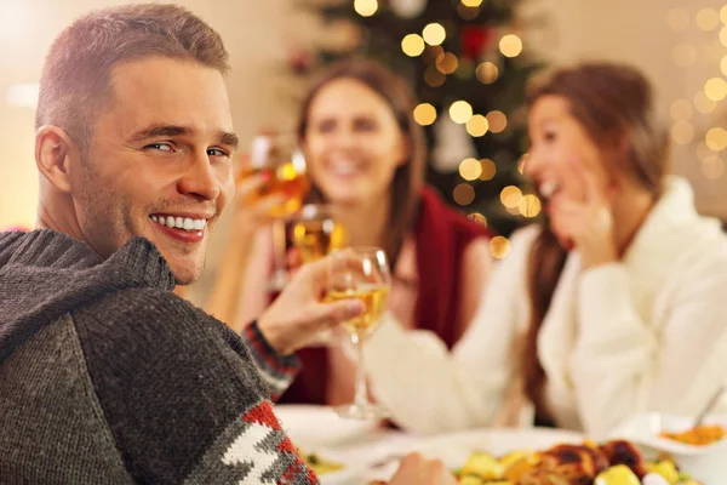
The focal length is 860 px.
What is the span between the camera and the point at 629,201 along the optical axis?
188 centimetres

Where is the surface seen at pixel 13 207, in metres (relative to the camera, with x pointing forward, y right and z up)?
(0.83, -0.34, 0.03)

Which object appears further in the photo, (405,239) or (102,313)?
(405,239)

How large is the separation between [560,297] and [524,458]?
0.88 metres

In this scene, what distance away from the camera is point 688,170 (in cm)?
544

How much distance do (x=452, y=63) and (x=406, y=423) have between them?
3.05 metres

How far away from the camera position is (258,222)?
80.1 inches

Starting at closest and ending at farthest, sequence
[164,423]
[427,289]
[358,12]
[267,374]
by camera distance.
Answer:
1. [164,423]
2. [267,374]
3. [427,289]
4. [358,12]

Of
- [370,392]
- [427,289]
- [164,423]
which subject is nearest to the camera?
[164,423]

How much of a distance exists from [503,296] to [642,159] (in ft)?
1.48

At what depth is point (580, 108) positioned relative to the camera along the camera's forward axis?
6.10 ft

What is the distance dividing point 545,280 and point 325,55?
8.97 feet

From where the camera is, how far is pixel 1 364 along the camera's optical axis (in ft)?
1.93

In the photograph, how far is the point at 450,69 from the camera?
4383 millimetres

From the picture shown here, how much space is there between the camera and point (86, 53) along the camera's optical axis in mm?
618

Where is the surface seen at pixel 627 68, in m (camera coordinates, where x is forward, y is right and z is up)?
(1.88, 0.58, 0.38)

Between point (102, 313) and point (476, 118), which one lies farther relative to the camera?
point (476, 118)

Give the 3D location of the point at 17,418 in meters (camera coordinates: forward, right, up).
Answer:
(0.57, -0.23, -0.12)

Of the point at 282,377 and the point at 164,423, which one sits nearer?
the point at 164,423

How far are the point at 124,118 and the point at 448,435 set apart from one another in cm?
87

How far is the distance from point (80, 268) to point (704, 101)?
17.4 ft

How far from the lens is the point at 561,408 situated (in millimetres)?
1801

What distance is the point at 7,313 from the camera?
0.61 meters
